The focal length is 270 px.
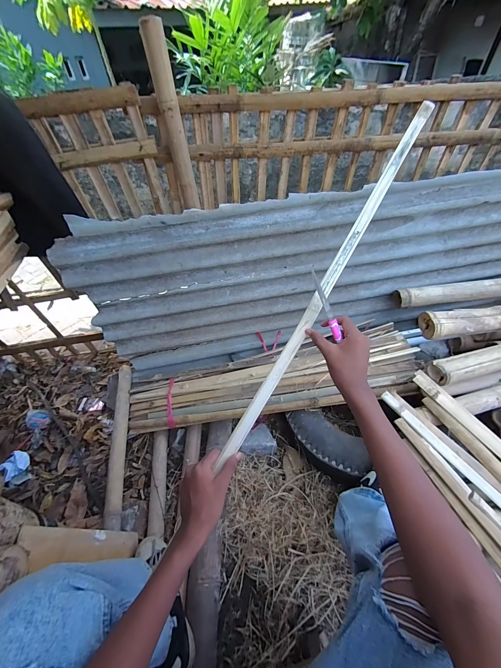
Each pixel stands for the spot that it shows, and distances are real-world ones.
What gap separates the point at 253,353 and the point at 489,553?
81.4cm

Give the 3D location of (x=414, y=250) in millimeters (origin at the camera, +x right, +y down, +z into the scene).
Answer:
(575, -293, 955)

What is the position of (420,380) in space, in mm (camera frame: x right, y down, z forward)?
(462, 127, 744)

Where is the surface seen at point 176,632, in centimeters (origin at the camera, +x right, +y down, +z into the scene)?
(-15.4, 62.2, 56.9)

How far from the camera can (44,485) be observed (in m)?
0.920

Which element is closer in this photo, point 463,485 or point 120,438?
point 463,485

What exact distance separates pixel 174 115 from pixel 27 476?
1.244m

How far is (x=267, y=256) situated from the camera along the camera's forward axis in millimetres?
891

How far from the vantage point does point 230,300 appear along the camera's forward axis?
0.973 meters

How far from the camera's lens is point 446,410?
0.691 meters

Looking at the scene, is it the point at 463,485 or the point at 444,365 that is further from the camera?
the point at 444,365

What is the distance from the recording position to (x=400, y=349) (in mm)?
876

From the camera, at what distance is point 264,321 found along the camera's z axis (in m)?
1.050

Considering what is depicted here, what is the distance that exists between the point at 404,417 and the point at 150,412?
0.793 meters

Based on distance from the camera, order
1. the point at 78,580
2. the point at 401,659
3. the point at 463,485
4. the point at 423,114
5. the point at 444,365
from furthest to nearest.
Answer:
the point at 444,365, the point at 463,485, the point at 423,114, the point at 78,580, the point at 401,659

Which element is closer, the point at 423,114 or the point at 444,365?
the point at 423,114

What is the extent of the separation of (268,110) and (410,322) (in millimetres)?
887

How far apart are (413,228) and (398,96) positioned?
1.245 ft

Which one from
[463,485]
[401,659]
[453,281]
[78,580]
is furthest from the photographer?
[453,281]

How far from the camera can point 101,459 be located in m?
0.968

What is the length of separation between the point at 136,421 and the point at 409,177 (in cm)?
130.7

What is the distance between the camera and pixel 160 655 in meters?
0.529

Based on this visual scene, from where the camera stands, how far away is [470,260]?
100.3 centimetres
